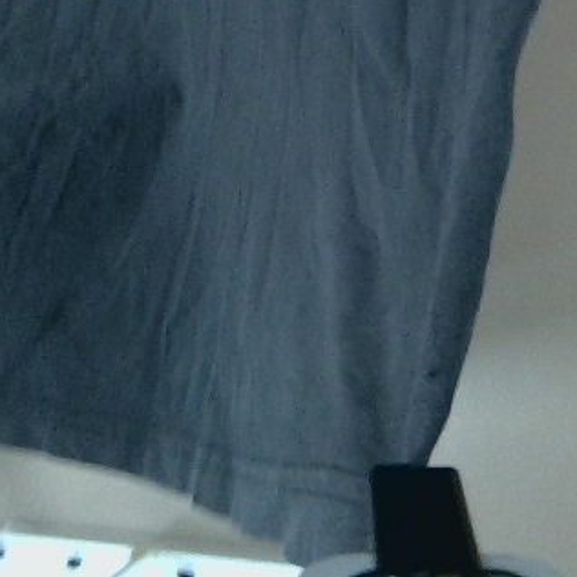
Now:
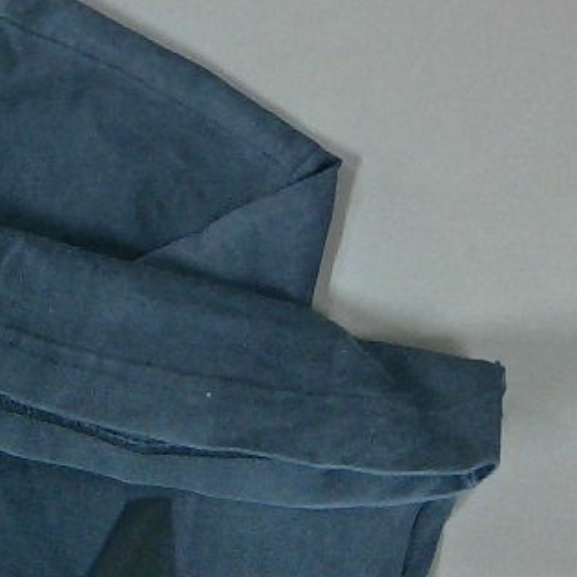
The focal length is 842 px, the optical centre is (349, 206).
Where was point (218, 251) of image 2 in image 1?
out of view
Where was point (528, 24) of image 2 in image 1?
out of view
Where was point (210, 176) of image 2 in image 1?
out of view
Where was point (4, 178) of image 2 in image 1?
out of view
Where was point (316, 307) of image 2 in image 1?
out of view
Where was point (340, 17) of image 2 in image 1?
out of view
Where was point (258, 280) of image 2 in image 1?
out of view
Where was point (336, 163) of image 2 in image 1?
out of view
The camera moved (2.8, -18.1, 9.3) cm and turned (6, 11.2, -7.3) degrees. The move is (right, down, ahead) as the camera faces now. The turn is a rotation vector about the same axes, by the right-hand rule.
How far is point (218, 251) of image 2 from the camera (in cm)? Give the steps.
Match in image 1: out of view, so can't triangulate
Depth: about 30.4 cm
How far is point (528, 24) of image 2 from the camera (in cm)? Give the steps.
Match in image 1: out of view, so can't triangulate
Depth: about 29.3 cm
